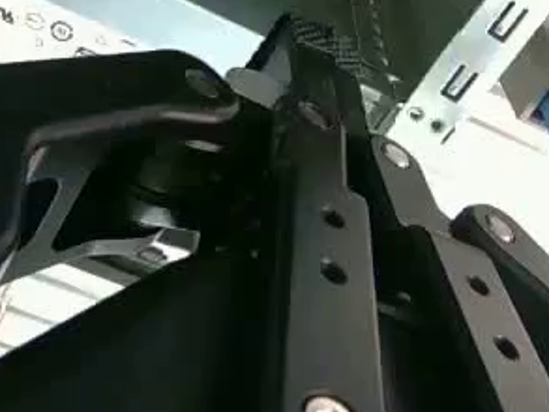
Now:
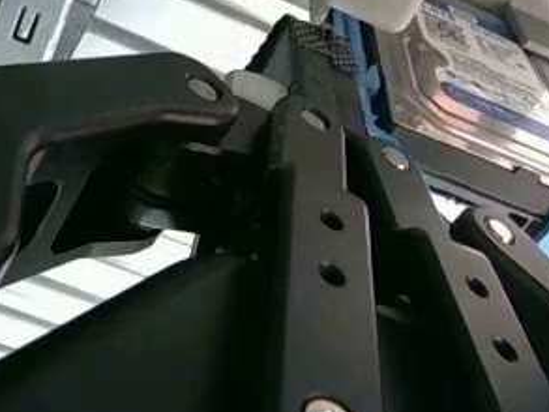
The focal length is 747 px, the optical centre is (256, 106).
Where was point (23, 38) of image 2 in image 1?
hidden
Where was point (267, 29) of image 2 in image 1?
hidden
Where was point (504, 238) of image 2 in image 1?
on the gripper
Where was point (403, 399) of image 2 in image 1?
on the gripper
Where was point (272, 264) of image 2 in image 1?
on the gripper
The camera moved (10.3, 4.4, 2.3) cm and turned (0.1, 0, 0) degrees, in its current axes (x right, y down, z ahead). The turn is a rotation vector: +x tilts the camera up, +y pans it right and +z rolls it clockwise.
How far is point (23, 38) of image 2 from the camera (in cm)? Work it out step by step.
In image 1: hidden, so can't triangulate
Depth by eye ≈ 20.7 cm
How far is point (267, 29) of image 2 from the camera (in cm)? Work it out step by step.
In image 1: hidden, so can't triangulate
Depth by eye ≈ 39.3 cm
